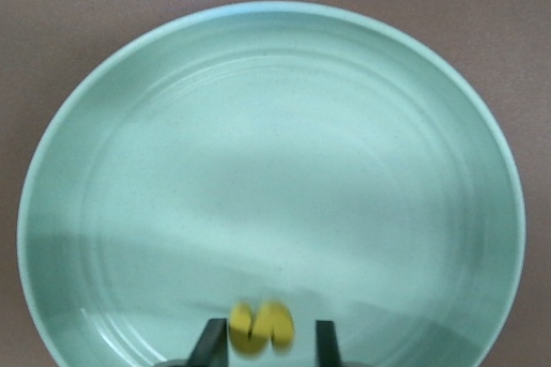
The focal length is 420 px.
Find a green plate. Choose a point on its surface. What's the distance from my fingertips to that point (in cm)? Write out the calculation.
Where the fingertips would meet: pixel (272, 344), depth ~ 16.4 cm
Green plate: pixel (287, 152), depth ~ 17.3 cm
Forward = object depth - fingertip depth = 17.3 - 16.4 = 0.9 cm
Right of the fingertips ~ 0.5 cm
Down from the fingertips ~ -7.7 cm
Distance = sqrt(forward**2 + right**2 + down**2) = sqrt(0.9**2 + 0.5**2 + (-7.7)**2) = 7.8 cm
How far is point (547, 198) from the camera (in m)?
0.191
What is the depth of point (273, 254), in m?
0.185
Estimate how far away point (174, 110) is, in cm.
16.2
